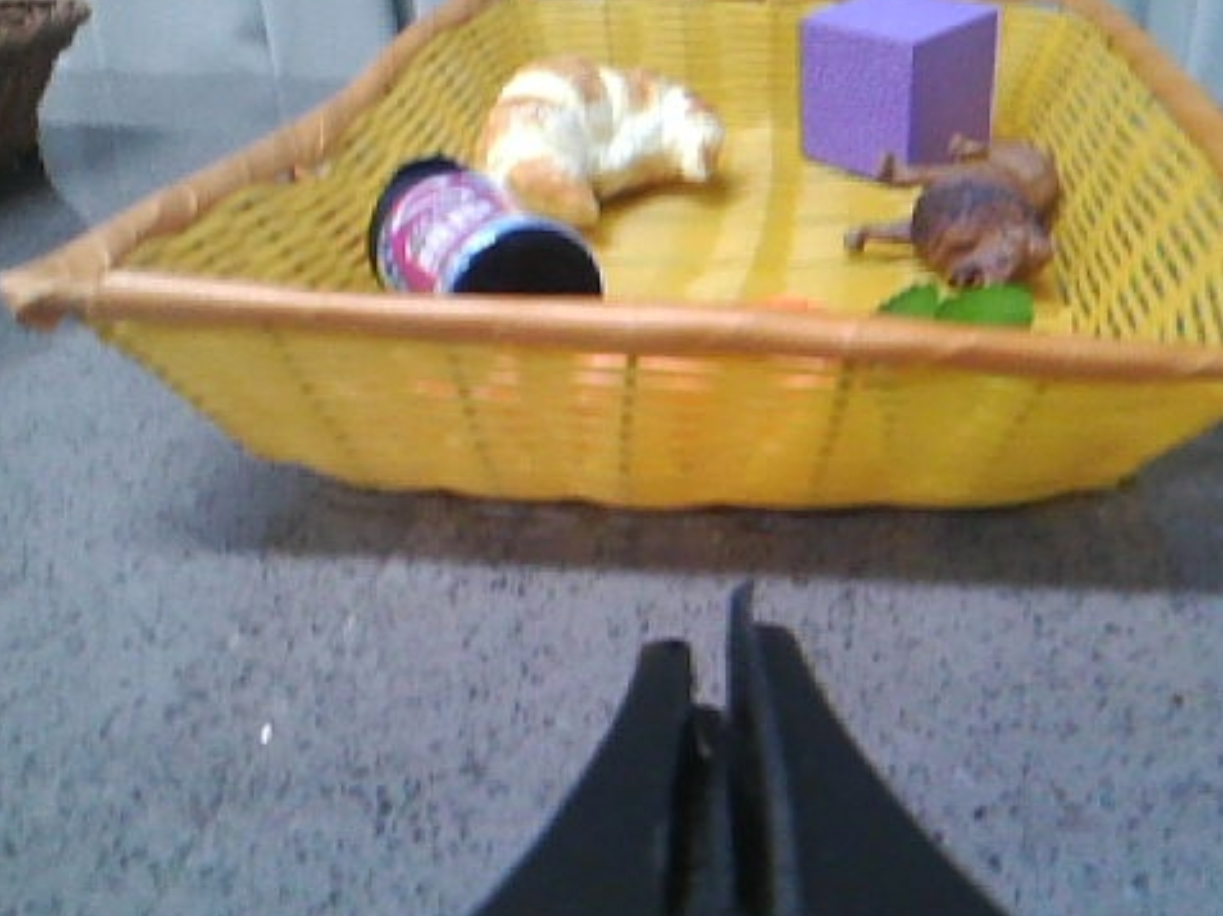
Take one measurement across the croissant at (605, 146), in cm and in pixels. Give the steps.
Real size: about 8.7 cm
Edges: (493, 106), (704, 181)
Size in pixels = sqrt((704 - 493)^2 + (181 - 106)^2) = 224 px
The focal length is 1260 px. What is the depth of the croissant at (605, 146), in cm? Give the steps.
Distance = focal length * real size / size in pixels = 1260 * 8.7 / 224 = 48.9 cm
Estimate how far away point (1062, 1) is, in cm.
57.0
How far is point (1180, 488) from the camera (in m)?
0.32
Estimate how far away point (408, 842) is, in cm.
21.9
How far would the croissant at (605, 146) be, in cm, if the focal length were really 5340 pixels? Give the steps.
Distance = focal length * real size / size in pixels = 5340 * 8.7 / 224 = 207.4 cm
